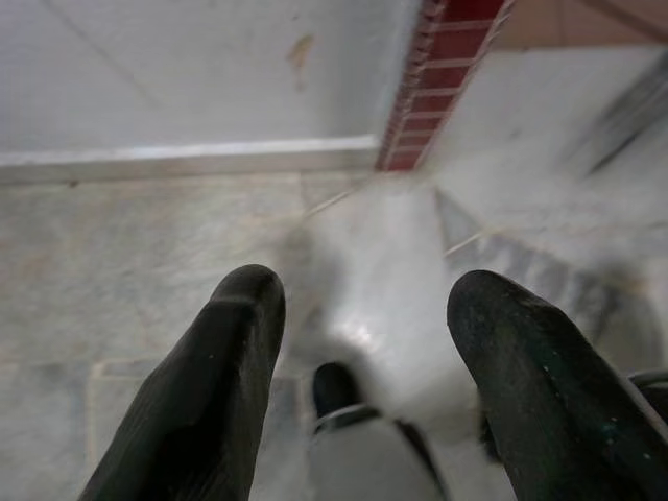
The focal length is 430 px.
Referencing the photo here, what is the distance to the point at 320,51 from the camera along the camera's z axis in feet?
1.314

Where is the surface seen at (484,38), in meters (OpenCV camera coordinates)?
(0.117, -0.170, 0.336)

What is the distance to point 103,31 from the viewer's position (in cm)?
36.1

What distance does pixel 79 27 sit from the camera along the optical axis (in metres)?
0.356

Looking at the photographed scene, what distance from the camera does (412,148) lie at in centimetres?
59.8

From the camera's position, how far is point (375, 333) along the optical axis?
673mm

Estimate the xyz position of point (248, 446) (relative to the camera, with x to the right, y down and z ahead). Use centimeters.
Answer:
(-1.5, 3.2, 6.9)

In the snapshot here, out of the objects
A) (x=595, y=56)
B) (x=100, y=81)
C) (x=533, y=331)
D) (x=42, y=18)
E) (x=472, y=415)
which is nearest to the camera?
(x=533, y=331)

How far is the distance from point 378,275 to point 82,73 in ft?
1.546

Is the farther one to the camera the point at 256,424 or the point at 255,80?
the point at 255,80

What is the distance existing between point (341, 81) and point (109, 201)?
1.521 feet

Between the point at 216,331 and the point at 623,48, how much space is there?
105.4 cm

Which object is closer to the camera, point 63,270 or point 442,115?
point 442,115

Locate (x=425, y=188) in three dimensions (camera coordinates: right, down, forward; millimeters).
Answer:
(144, -103, 705)

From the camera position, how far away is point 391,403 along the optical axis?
0.657 meters

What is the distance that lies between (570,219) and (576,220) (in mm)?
11

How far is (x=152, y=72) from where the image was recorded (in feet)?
1.386

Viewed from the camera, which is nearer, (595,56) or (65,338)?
(65,338)

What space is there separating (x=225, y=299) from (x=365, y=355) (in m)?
0.614

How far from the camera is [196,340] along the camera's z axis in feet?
0.218

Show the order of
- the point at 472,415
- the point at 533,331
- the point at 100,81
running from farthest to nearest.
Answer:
the point at 472,415, the point at 100,81, the point at 533,331

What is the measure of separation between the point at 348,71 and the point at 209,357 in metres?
0.423

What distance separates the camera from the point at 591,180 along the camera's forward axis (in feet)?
2.419
